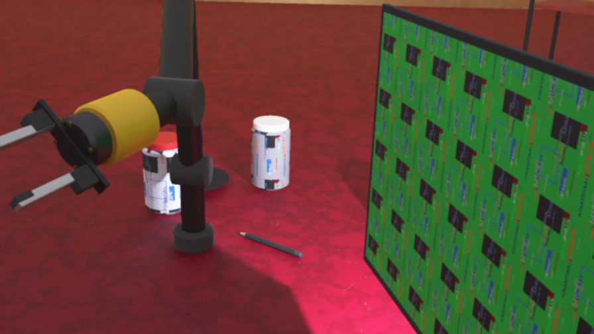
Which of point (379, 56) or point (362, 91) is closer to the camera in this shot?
point (379, 56)

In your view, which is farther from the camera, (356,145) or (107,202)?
(356,145)

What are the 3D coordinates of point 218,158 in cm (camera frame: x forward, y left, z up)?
(163.3, 19.7, 2.2)

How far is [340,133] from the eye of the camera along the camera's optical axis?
184.4 centimetres

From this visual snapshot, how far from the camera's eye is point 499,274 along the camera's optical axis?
58.5cm

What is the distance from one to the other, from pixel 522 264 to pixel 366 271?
59.5 cm

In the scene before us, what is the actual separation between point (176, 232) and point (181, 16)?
43.2 cm

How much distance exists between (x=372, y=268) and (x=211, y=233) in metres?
0.382

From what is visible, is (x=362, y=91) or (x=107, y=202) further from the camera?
(x=362, y=91)

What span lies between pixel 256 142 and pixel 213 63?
1.299 meters

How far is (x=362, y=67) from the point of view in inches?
104.21

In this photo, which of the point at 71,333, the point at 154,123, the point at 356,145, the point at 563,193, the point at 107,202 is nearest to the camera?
the point at 563,193

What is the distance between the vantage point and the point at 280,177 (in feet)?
4.727

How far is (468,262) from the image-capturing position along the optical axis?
2.095ft

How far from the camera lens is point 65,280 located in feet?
3.534

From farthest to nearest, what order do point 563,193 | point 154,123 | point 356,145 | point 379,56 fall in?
point 356,145, point 379,56, point 154,123, point 563,193

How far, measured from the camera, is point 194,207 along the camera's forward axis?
1.155 metres

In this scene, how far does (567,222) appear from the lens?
1.605 ft

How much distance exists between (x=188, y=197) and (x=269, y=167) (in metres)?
0.311

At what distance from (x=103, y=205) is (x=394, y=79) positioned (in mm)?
794

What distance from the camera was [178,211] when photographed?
132.7 cm

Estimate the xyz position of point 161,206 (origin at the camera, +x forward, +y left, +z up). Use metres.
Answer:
(1.308, 0.272, -0.079)

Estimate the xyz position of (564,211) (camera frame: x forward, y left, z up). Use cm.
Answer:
(49.1, -20.1, -3.3)
